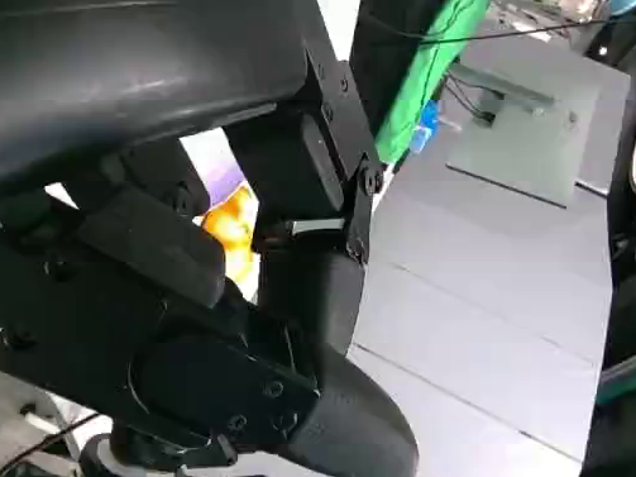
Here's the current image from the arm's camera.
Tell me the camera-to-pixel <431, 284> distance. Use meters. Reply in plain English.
Pixel <431, 284> is at a depth of 1.78m.
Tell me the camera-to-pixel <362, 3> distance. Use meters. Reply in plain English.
Pixel <362, 3> is at a depth of 0.83m.
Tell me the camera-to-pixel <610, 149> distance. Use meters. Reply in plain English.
Pixel <610, 149> is at a depth of 2.34m.
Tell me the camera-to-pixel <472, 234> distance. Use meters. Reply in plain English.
Pixel <472, 234> is at a depth of 1.91m.
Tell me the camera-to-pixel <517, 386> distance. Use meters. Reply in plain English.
Pixel <517, 386> is at a depth of 1.65m.
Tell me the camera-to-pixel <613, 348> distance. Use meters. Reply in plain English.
Pixel <613, 348> is at a depth of 3.60m.
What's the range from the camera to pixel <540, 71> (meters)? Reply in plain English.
From the lens, pixel <540, 71> is about 1.50m away.
